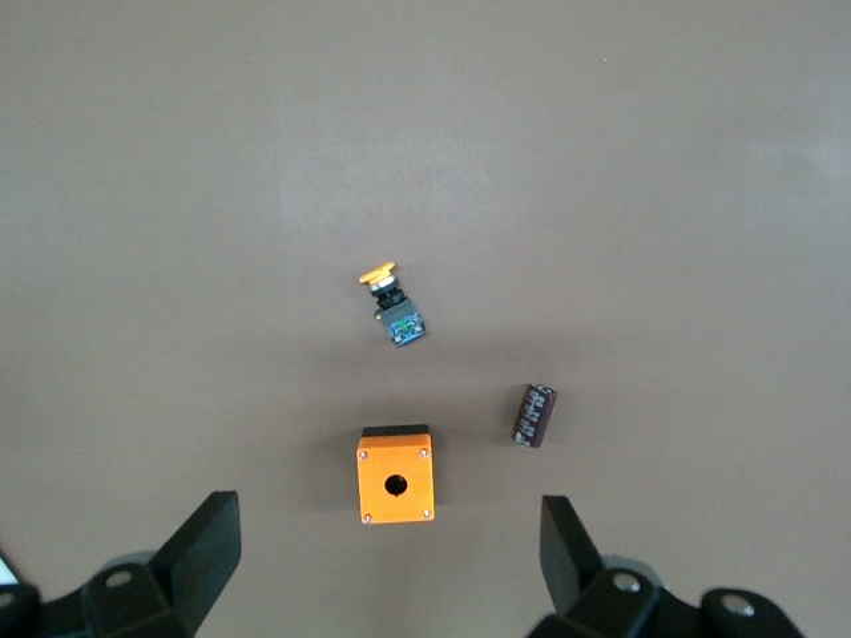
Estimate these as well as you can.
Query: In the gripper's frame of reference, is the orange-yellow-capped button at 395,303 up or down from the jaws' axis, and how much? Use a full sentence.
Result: Move 1.4 in up.
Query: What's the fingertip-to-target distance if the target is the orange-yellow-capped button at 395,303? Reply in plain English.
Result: Distance from the fingertips to the orange-yellow-capped button at 395,303: 14.0 in.
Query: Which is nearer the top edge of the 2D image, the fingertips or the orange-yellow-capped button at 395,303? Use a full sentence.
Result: The orange-yellow-capped button at 395,303 is closer to the top edge than the fingertips.
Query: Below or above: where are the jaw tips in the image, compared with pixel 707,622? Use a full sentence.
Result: In the image, the jaw tips are above pixel 707,622.
